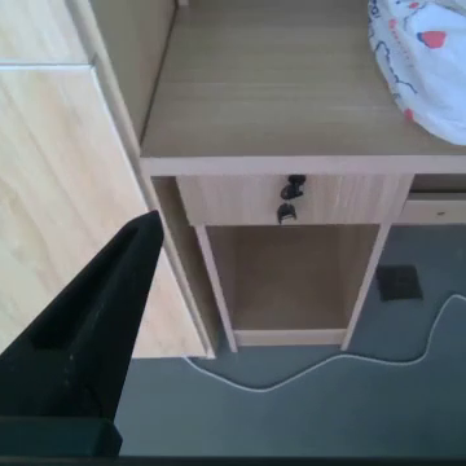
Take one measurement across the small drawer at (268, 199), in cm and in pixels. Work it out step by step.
Actual size ~ 28.7 cm
Endpoints: (183, 199), (404, 199)
Size in pixels = 404 - 183 = 221 px
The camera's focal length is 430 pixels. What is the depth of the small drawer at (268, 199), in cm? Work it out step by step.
Distance from the camera = focal length * actual size / size in pixels = 430 * 28.7 / 221 = 55.8 cm
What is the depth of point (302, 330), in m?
0.949
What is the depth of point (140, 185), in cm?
50.5
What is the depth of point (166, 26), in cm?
59.2
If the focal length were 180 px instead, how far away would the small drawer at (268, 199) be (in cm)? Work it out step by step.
Distance from the camera = focal length * actual size / size in pixels = 180 * 28.7 / 221 = 23.4 cm
